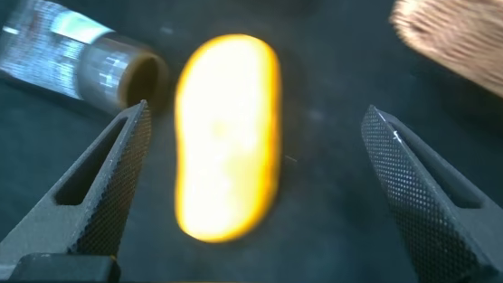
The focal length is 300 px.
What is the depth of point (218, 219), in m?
0.160
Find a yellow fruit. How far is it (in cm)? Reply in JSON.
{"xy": [229, 84], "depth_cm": 16.1}
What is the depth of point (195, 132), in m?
0.164
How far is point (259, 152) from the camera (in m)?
0.157
